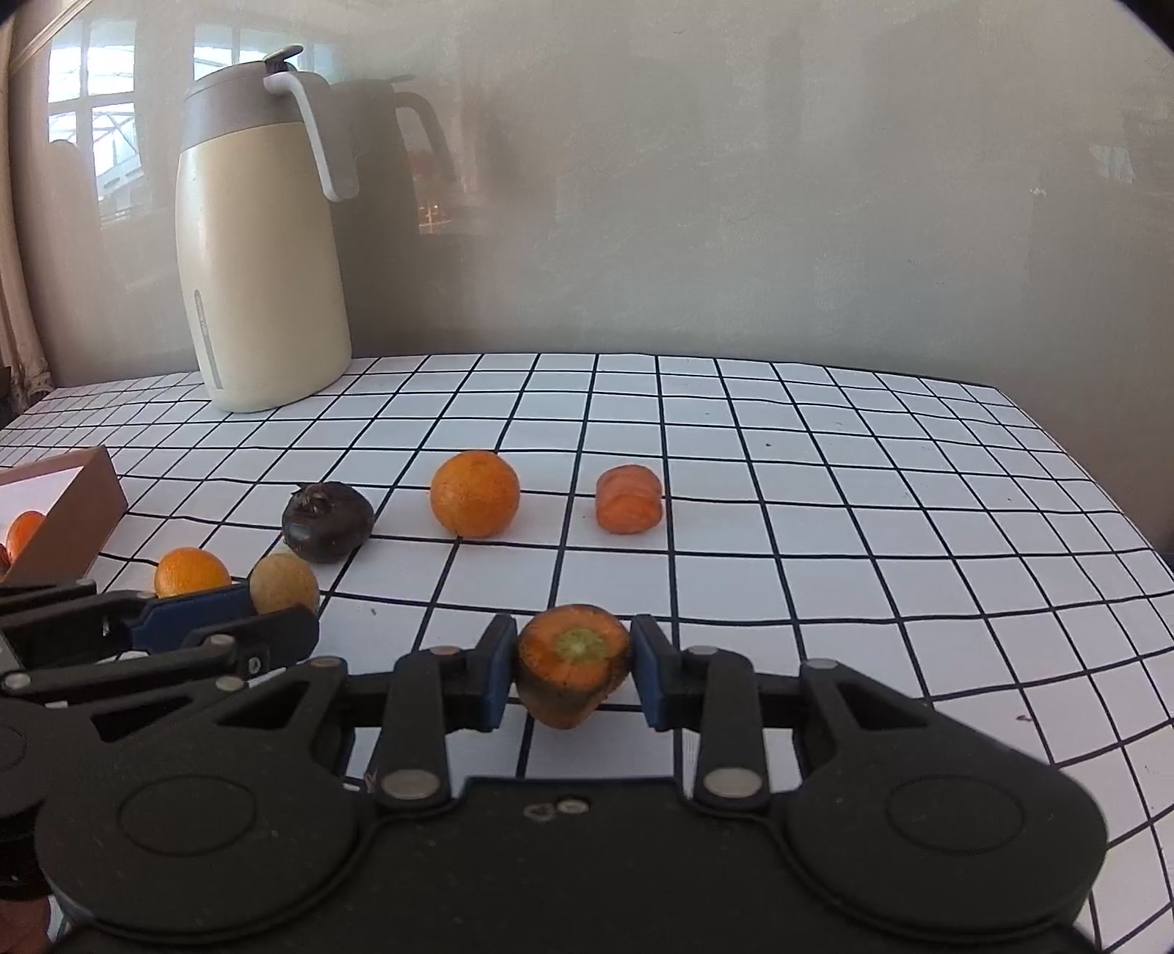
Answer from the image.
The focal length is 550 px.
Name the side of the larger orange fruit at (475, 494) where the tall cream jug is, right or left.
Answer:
Left.
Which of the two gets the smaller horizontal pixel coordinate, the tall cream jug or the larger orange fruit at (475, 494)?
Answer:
The tall cream jug.
